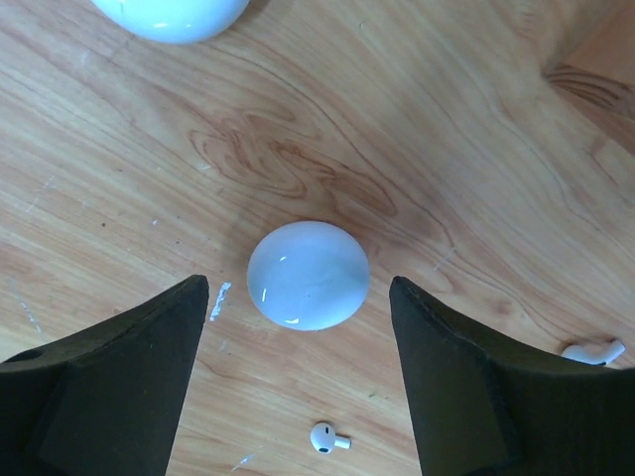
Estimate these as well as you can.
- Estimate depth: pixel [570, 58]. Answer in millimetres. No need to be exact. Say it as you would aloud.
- one hundred eighteen millimetres
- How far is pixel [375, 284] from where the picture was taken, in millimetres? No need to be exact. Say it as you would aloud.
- one hundred seventy-five millimetres
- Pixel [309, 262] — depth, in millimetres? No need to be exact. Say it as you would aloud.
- one hundred forty-three millimetres
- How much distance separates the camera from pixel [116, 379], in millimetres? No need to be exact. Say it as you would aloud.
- eighty-two millimetres
